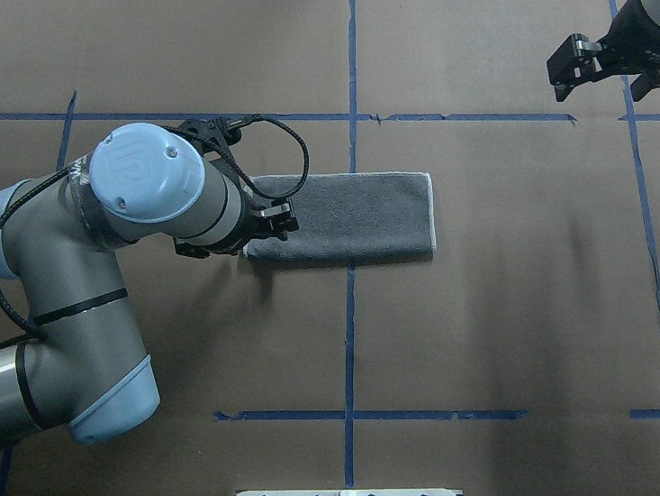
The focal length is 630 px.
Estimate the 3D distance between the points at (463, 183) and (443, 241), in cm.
8.9
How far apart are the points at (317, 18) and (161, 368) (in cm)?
54.4
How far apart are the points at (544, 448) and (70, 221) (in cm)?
57.8
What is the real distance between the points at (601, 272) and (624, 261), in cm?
3.5
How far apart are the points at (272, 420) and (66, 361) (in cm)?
31.4
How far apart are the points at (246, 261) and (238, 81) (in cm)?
27.5
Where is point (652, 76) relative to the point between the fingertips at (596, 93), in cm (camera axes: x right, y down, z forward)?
3.3, -0.7, -6.9
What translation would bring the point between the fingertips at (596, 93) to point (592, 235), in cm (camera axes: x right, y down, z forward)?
3.7, 17.2, 11.4
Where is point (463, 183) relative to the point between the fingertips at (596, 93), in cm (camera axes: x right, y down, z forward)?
-13.4, 10.2, 13.4
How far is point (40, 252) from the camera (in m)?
0.503
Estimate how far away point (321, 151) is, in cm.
88.3
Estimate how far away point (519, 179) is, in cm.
86.5
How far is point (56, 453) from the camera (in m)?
0.738
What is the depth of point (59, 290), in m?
0.502
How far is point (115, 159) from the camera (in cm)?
48.2
